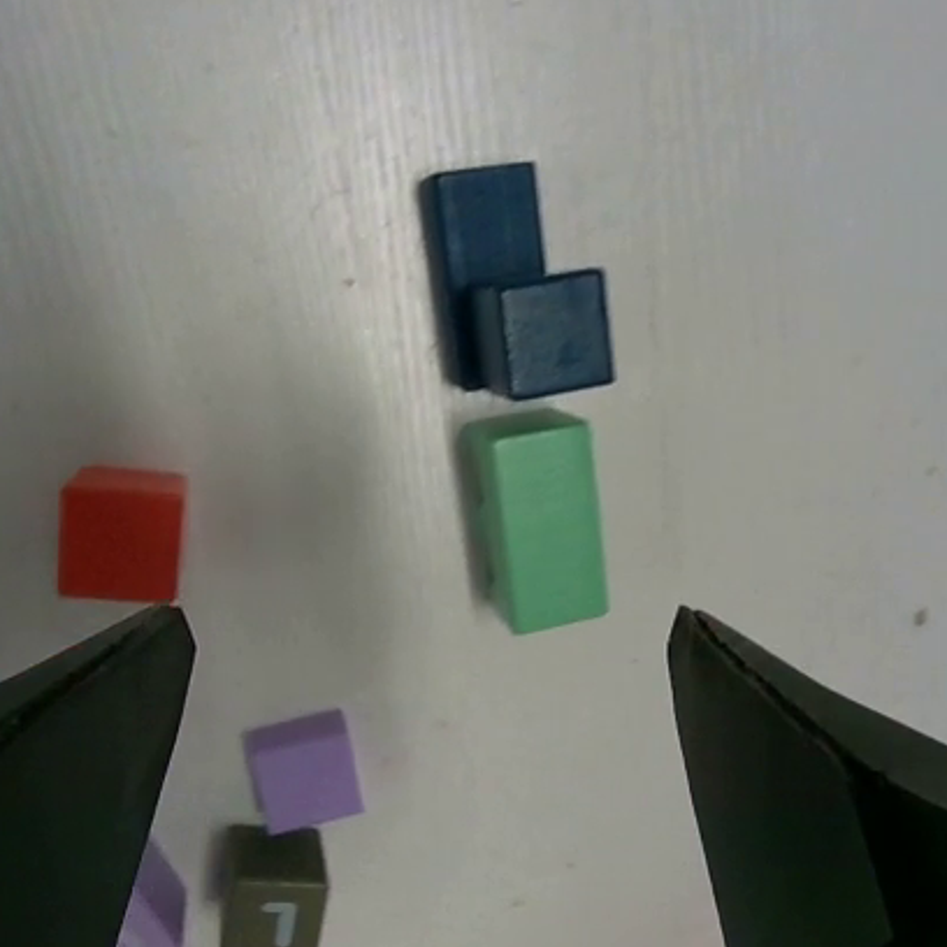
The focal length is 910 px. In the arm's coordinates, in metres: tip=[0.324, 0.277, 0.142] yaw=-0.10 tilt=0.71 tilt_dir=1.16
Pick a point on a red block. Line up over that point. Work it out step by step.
Red block: pixel (119, 514)
Going straight down, the gripper lands at: (337, 492)
Error right in the image ≈ -0.059 m
Error up in the image ≈ 0.002 m
Image right, in the arm's axes = (cos(yaw), sin(yaw)) = (cos(-0.10), sin(-0.10)) = (0.995, -0.100)
Image up, in the arm's axes = (-sin(yaw), cos(yaw)) = (0.100, 0.995)
Move = error right * image right + error up * image up = -0.059 * (0.995, -0.100) + 0.002 * (0.100, 0.995) = (-0.059, 0.008) m
Target = tip + move = (0.324, 0.277) + (-0.059, 0.008) = (0.265, 0.285) m
Length of the move = sqrt((-0.059)^2 + 0.008^2) = 0.060 m
Already lined up (within 0.02 m)? 0.060 >= 0.02, so no
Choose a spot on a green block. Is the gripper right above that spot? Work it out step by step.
Green block: pixel (530, 458)
Going straight down, the gripper lands at: (337, 492)
Error right in the image ≈ 0.050 m
Error up in the image ≈ 0.013 m
Image right, in the arm's axes = (cos(yaw), sin(yaw)) = (cos(-0.10), sin(-0.10)) = (0.995, -0.100)
Image up, in the arm's axes = (-sin(yaw), cos(yaw)) = (0.100, 0.995)
Move = error right * image right + error up * image up = 0.050 * (0.995, -0.100) + 0.013 * (0.100, 0.995) = (0.051, 0.008) m
Target = tip + move = (0.324, 0.277) + (0.051, 0.008) = (0.375, 0.285) m
Length of the move = sqrt(0.051^2 + 0.008^2) = 0.052 m
Lined up (within 0.02 m)? 0.052 >= 0.02, so no
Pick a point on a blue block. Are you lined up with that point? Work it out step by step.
Blue block: pixel (541, 328)
Going straight down, the gripper lands at: (337, 492)
Error right in the image ≈ 0.047 m
Error up in the image ≈ 0.049 m
Image right, in the arm's axes = (cos(yaw), sin(yaw)) = (cos(-0.10), sin(-0.10)) = (0.995, -0.100)
Image up, in the arm's axes = (-sin(yaw), cos(yaw)) = (0.100, 0.995)
Move = error right * image right + error up * image up = 0.047 * (0.995, -0.100) + 0.049 * (0.100, 0.995) = (0.052, 0.044) m
Target = tip + move = (0.324, 0.277) + (0.052, 0.044) = (0.376, 0.321) m
Length of the move = sqrt(0.052^2 + 0.044^2) = 0.068 m
Lined up (within 0.02 m)? 0.068 >= 0.02, so no
